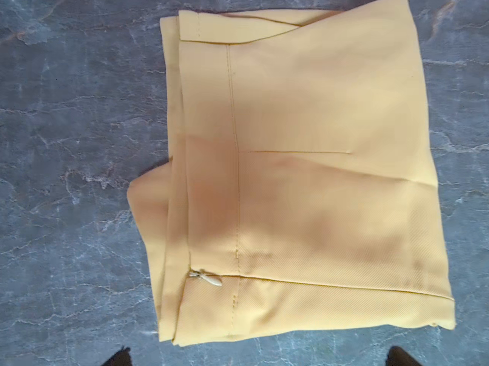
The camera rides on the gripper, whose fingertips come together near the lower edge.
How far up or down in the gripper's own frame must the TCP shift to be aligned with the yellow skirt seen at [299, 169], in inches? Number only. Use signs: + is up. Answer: 1.3
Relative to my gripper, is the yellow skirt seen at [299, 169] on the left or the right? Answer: right
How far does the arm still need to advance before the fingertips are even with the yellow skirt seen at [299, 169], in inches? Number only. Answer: 4.7
